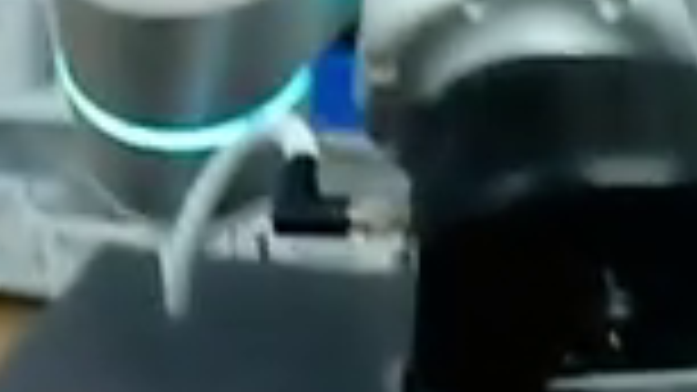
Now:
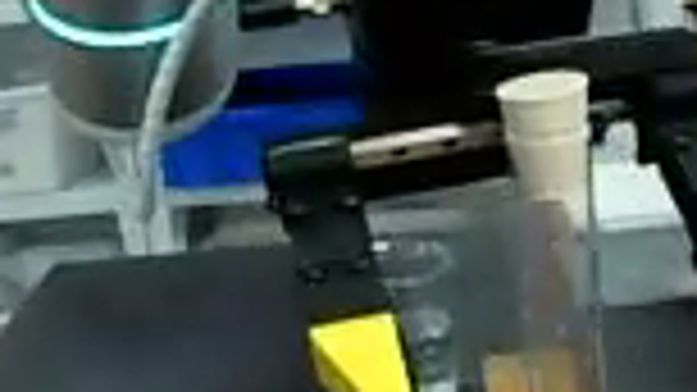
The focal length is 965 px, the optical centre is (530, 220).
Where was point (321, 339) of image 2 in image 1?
out of view
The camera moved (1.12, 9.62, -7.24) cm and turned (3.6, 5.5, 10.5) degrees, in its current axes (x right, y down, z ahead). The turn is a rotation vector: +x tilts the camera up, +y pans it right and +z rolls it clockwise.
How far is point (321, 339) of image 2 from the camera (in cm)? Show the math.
Same point in image 1: out of view, so can't triangulate
Depth by eye ~ 22.1 cm
